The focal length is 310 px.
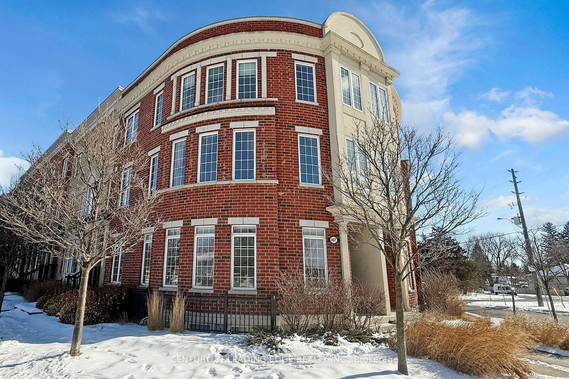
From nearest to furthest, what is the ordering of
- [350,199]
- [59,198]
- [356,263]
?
[59,198] < [350,199] < [356,263]

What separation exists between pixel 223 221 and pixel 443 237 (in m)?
7.27

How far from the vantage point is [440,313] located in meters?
9.62

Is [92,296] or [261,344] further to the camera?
[92,296]

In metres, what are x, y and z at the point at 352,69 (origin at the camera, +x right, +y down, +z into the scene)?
(3.06, -5.40, 14.02)

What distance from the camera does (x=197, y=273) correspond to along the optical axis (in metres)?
11.6

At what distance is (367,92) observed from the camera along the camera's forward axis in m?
14.1

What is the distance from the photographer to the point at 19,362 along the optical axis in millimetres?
6707

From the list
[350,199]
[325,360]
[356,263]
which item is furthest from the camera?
[356,263]

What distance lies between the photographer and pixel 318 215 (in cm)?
1165

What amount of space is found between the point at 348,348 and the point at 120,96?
1856 centimetres

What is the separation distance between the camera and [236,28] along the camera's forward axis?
43.8 ft

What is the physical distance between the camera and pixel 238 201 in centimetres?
1157

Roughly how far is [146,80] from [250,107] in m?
7.75

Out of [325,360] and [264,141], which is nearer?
[325,360]

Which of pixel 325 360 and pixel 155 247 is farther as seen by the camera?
pixel 155 247

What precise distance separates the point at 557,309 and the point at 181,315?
23.1m

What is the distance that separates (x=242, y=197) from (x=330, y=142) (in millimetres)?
4075

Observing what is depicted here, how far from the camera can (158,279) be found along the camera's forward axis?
1243 centimetres

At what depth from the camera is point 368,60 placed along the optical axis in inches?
568

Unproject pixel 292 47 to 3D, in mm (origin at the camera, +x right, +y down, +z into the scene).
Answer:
(321, -5964, 13133)

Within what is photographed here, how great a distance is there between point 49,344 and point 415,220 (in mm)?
10200

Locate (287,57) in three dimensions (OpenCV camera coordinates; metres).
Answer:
(0.14, -5.51, 13.05)
